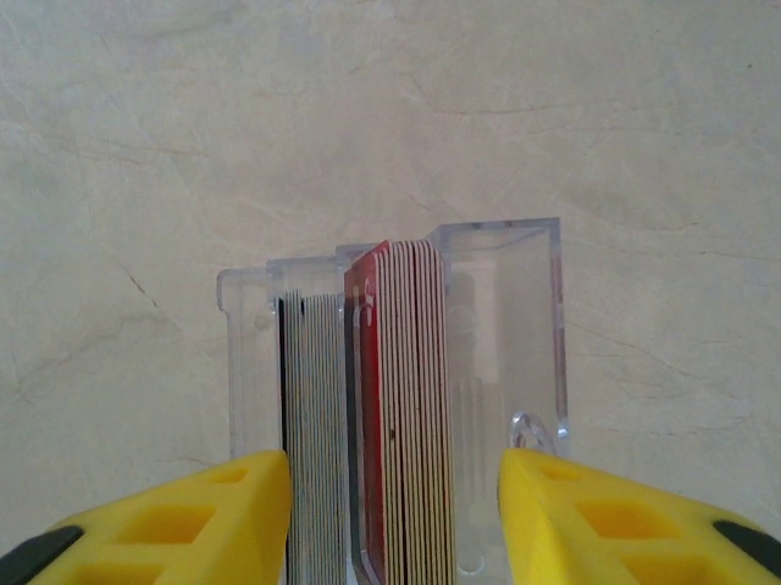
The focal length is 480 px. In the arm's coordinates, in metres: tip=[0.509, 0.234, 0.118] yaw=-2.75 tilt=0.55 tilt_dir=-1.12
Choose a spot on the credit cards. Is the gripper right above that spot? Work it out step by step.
Credit cards: pixel (398, 390)
Where the gripper would land: (392, 472)
Gap right in the picture ≈ 0.001 m
Gap up in the picture ≈ 0.016 m
Picture right, in the arm's axes = (cos(yaw), sin(yaw)) = (cos(-2.75), sin(-2.75)) = (-0.924, -0.382)
Picture up, in the arm's axes = (-sin(yaw), cos(yaw)) = (0.382, -0.924)
Move = gap right · picture right + gap up · picture up = 0.001 · (-0.924, -0.382) + 0.016 · (0.382, -0.924) = (0.005, -0.015) m
Goal = tip + move = (0.509, 0.234) + (0.005, -0.015) = (0.514, 0.219) m
Length of the move = √(0.005² + (-0.015)²) = 0.016 m
Lined up (within 0.02 m)? 0.016 < 0.02, so yes
